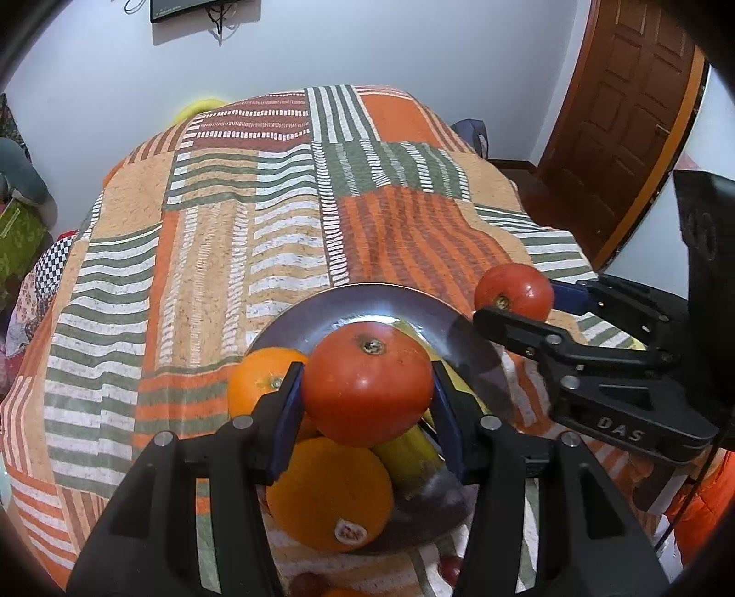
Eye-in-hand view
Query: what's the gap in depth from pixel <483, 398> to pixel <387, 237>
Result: Around 0.101 meters
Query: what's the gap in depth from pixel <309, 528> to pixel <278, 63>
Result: Around 0.672 meters
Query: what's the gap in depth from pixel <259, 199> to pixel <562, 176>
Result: Around 1.207 meters
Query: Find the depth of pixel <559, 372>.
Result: Around 0.088 meters
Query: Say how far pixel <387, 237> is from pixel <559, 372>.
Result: Around 0.217 meters
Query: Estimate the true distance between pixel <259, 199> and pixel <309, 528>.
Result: Around 0.315 meters
